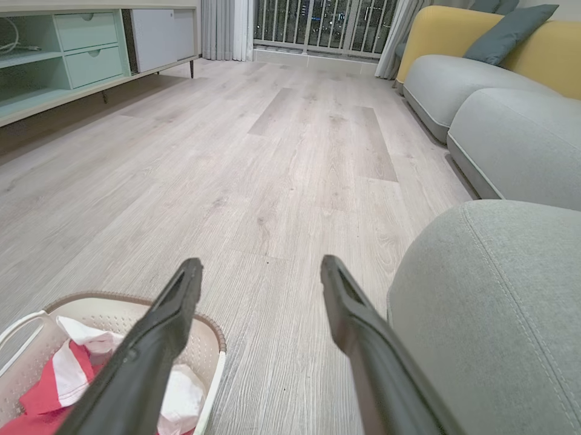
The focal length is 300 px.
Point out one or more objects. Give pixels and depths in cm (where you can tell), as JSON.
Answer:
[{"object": "seat", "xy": [525, 314], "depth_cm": 30.2}, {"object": "basket", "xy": [11, 338]}]

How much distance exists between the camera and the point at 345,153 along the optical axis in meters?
1.563

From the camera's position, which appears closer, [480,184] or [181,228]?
[181,228]

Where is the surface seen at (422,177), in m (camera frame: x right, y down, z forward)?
(0.580, -0.177, 1.407)

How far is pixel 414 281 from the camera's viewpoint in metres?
0.492

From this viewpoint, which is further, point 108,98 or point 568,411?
point 108,98

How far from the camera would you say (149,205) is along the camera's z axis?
96.7cm

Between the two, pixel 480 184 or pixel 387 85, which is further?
pixel 387 85

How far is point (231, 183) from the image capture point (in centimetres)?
115.8

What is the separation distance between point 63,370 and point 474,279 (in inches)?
22.83

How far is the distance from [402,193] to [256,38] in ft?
11.778

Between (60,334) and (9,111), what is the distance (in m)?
1.104

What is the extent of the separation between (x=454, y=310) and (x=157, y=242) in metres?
0.723

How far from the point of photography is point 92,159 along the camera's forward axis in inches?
47.28

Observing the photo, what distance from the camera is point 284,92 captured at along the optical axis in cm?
259.2

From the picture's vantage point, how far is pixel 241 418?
0.497 m

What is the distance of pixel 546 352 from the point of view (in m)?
0.267

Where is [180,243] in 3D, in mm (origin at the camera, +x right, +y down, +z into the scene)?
(-313, 77, 832)
